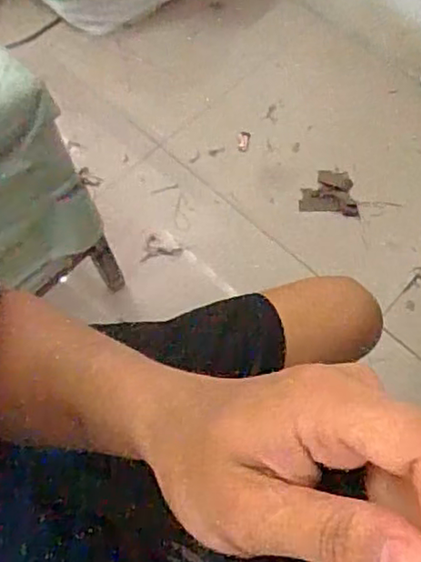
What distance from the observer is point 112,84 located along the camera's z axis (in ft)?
4.258

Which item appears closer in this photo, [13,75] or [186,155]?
[13,75]

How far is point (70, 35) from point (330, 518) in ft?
4.335

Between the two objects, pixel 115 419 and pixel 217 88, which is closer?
pixel 115 419

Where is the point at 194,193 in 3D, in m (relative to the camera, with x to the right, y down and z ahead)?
(-0.033, -0.180, 1.226)

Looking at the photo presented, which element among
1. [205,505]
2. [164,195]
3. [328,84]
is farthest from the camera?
[328,84]

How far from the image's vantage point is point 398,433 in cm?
17.3

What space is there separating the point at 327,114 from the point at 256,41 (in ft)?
0.844

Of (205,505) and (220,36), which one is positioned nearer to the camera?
(205,505)

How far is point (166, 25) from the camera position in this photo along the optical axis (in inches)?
53.21

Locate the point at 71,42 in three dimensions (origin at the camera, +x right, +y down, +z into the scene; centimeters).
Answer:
(-30.4, -52.2, 130.1)

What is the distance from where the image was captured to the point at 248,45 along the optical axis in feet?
4.522

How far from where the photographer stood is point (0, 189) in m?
0.729

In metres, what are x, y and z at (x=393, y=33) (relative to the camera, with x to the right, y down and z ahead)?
(0.425, -0.578, 1.319)

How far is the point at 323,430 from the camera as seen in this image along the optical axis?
0.613 feet

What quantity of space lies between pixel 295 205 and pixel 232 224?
0.136 meters

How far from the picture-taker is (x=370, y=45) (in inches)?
53.83

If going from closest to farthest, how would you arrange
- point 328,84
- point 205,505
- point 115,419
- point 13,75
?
point 205,505
point 115,419
point 13,75
point 328,84

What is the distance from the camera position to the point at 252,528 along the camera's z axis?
0.195m

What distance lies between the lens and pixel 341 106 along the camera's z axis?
1.334 meters

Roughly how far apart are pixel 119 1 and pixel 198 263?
22.91 inches

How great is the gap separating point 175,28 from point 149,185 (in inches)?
16.27

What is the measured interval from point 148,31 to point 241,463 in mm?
1307
